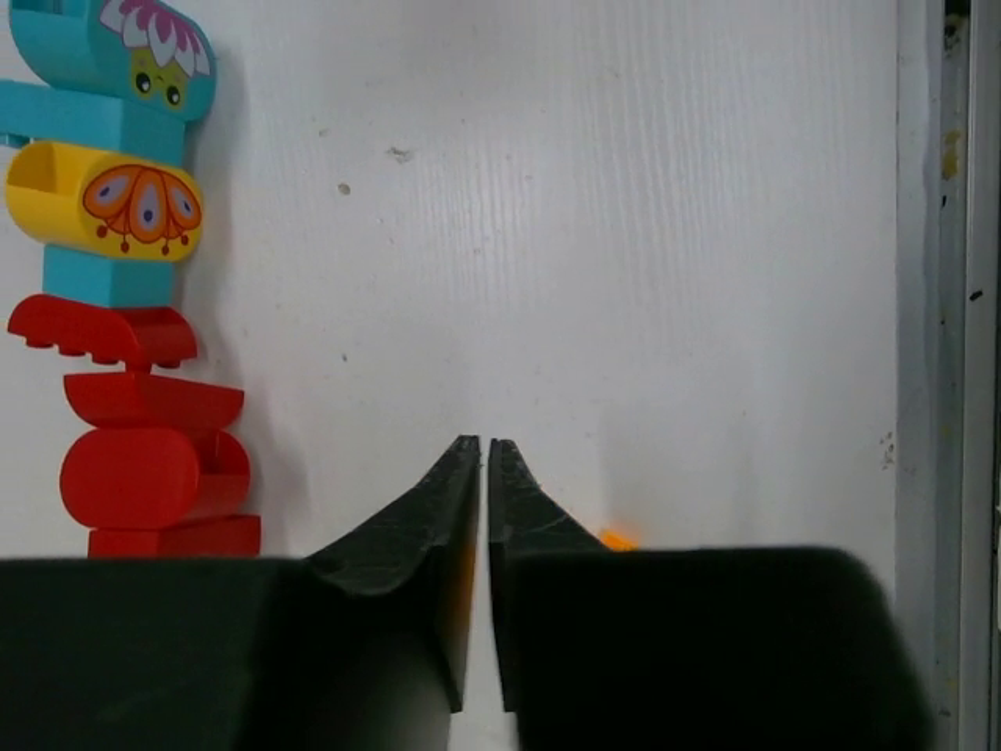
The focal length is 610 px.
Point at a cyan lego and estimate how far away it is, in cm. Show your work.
Location: (85, 277)
Endpoints: (103, 307), (110, 259)
Apparent size = √((110 − 103)² + (307 − 259)²) = 49 px
Physical size ≈ 1.8 cm
Distance = focal length × physical size ÷ apparent size = 610 × 1.8 ÷ 49 = 22.4 cm
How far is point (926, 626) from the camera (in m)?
0.24
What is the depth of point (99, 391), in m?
0.22
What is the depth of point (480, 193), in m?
0.24
